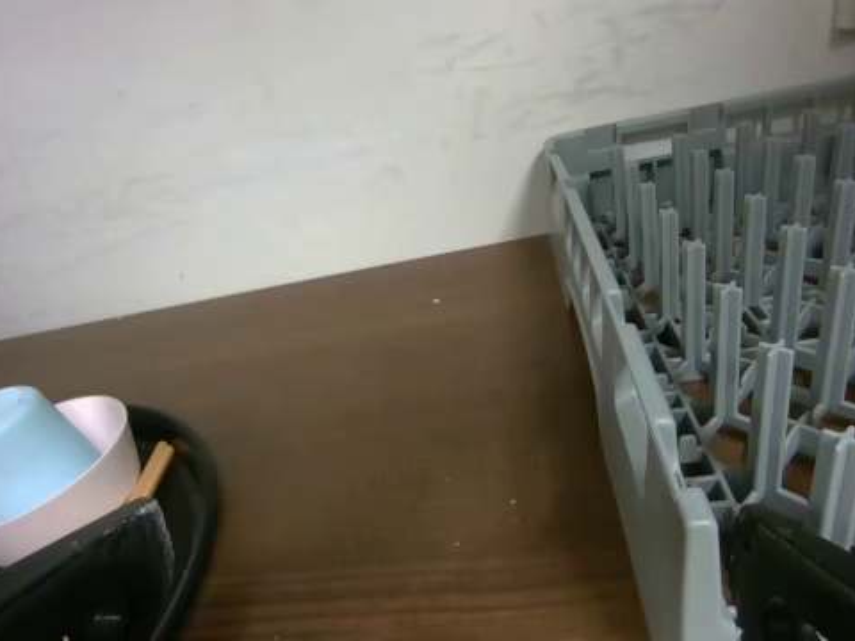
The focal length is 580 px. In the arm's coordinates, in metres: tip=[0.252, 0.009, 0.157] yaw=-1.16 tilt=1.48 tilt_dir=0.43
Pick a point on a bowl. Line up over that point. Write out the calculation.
Bowl: at (4, 542)
Spot straight below the gripper: below the image
Error right in the image ≈ -0.277 m
Error up in the image ≈ 0.148 m
Image right, in the arm's axes = (cos(yaw), sin(yaw)) = (cos(-1.16), sin(-1.16)) = (0.399, -0.917)
Image up, in the arm's axes = (-sin(yaw), cos(yaw)) = (0.917, 0.399)
Move = error right × image right + error up × image up = -0.277 × (0.399, -0.917) + 0.148 × (0.917, 0.399) = (0.025, 0.313) m
Target = tip + move = (0.252, 0.009) + (0.025, 0.313) = (0.277, 0.322) m
Length of the move = √(0.025² + 0.313²) = 0.314 m
Lined up to begin with (within 0.02 m)? 0.314 ≥ 0.02, so no
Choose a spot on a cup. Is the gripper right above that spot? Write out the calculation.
Cup: at (15, 453)
Spot straight below the gripper: below the image
Error right in the image ≈ -0.271 m
Error up in the image ≈ 0.180 m
Image right, in the arm's axes = (cos(yaw), sin(yaw)) = (cos(-1.16), sin(-1.16)) = (0.399, -0.917)
Image up, in the arm's axes = (-sin(yaw), cos(yaw)) = (0.917, 0.399)
Move = error right × image right + error up × image up = -0.271 × (0.399, -0.917) + 0.180 × (0.917, 0.399) = (0.057, 0.320) m
Target = tip + move = (0.252, 0.009) + (0.057, 0.320) = (0.309, 0.329) m
Length of the move = √(0.057² + 0.320²) = 0.325 m
Lined up (within 0.02 m)? 0.325 ≥ 0.02, so no
